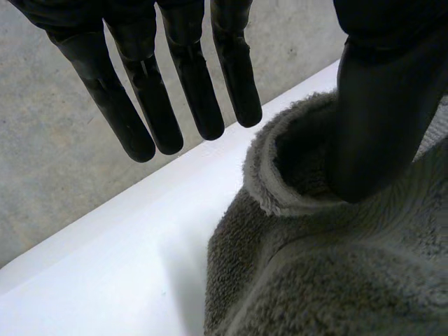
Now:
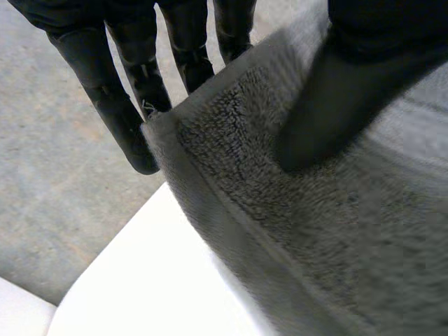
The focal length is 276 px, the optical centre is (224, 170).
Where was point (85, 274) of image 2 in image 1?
[22, 257]
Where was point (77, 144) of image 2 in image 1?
[47, 147]
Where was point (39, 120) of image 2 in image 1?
[20, 120]
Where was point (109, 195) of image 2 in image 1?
[63, 195]
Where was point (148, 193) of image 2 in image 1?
[98, 202]
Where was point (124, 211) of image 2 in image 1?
[72, 212]
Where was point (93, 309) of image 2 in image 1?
[16, 291]
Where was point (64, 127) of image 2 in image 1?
[40, 131]
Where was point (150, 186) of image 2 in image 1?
[102, 196]
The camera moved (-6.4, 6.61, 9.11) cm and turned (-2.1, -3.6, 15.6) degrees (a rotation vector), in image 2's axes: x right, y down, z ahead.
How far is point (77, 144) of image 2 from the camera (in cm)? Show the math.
In image 1: (47, 147)
Lens distortion: small
Without the rotation = (47, 147) rotated by (2.1, 3.6, -15.6) degrees = (69, 182)
Disparity in y = 182 - 144 = 38 px
Pixels from centre = 182 - 170 = 12 px
Depth = (focal length · move down - pixels from centre · move ahead) / disparity = (276 · 6.61 - 12 · 9.11) / 38 = (1824.36 - 109.32) / 38 = 1715.04 / 38 = 45.1 cm
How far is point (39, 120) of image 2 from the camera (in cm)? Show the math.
In image 1: (20, 120)
Lens distortion: small
Without the rotation = (20, 120) rotated by (2.1, 3.6, -15.6) degrees = (38, 164)
Disparity in y = 164 - 120 = 44 px
Pixels from centre = 164 - 170 = -6 px
Depth = (focal length · move down - pixels from centre · move ahead) / disparity = (276 · 6.61 - (-6) · 9.11) / 44 = (1824.36 - (-54.66)) / 44 = 1879.02 / 44 = 42.7 cm
